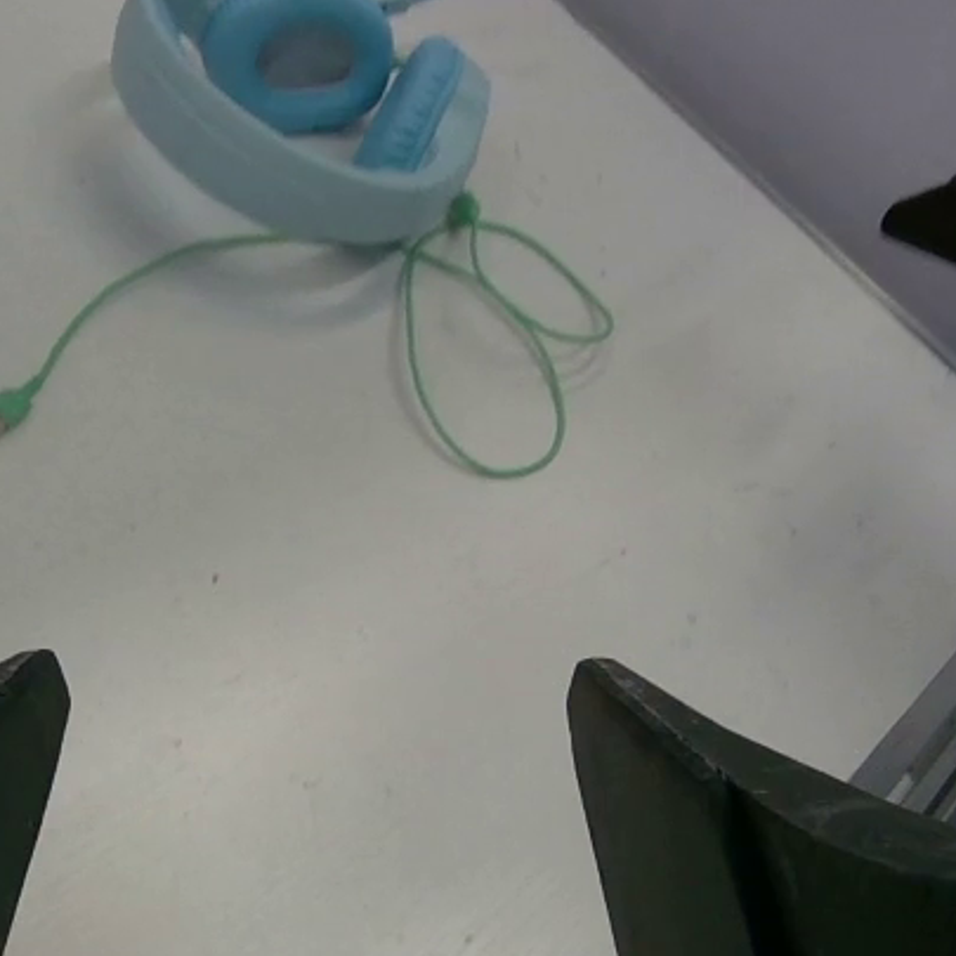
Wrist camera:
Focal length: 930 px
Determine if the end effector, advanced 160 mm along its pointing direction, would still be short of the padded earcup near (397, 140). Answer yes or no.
Yes
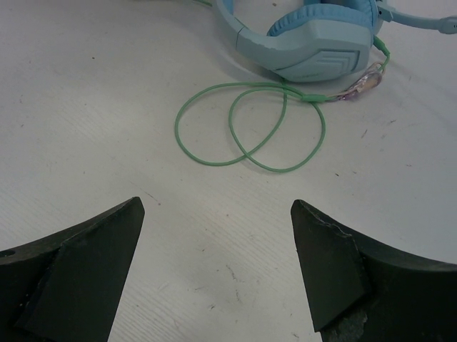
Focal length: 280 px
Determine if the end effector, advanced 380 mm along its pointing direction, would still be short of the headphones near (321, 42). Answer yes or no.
No
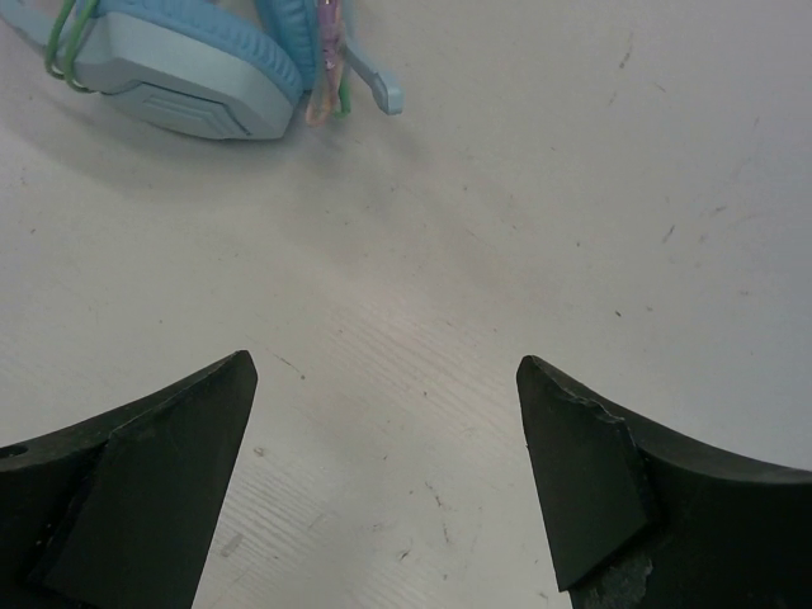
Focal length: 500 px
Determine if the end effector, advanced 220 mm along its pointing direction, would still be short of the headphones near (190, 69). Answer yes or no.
No
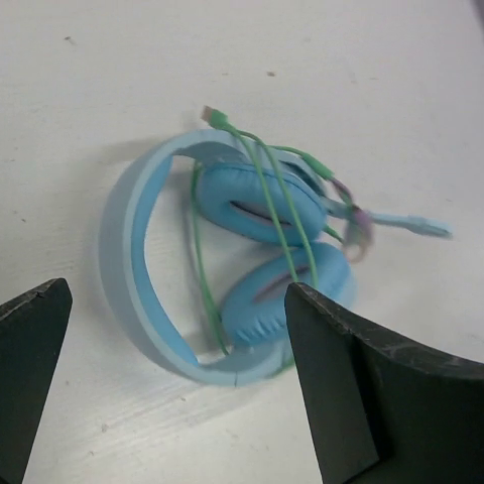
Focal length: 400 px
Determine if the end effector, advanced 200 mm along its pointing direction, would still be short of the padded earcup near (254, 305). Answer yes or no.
No
